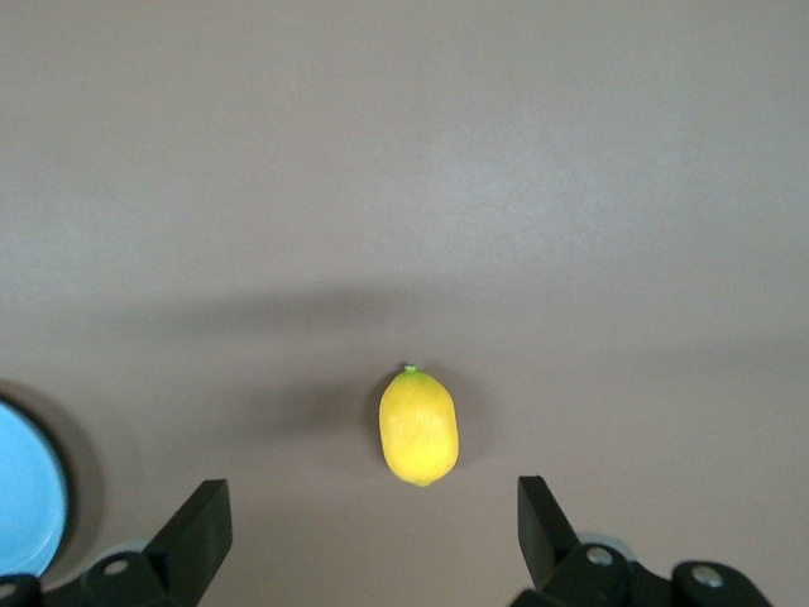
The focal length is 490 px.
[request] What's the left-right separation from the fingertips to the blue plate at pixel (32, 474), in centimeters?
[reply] Looks like 30.7 cm left.
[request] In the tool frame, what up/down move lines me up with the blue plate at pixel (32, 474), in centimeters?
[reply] Shift 11.3 cm down.
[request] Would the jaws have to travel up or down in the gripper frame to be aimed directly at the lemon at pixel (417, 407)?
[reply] It's down in the gripper's frame.
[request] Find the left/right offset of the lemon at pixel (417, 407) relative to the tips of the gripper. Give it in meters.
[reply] Around 0.020 m right.
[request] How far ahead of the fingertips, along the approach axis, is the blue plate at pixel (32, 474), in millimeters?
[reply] Roughly 241 mm ahead of the tips.
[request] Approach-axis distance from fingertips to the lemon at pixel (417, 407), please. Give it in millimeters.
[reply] It's 191 mm.
